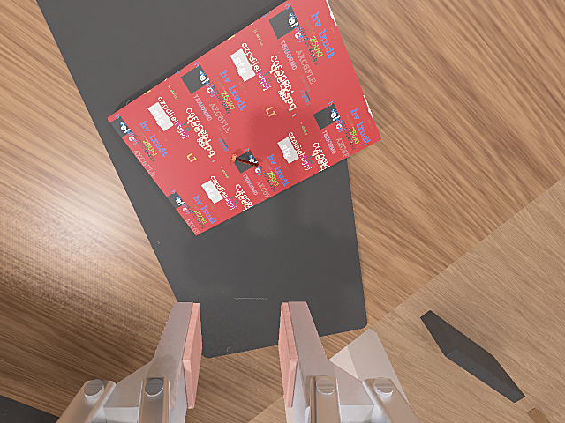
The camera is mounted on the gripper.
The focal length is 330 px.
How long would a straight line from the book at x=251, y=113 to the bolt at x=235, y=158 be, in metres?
0.038
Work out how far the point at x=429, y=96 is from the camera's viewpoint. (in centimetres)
29.3
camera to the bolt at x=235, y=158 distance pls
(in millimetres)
274
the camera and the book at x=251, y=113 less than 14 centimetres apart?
No
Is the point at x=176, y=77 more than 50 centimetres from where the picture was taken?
No
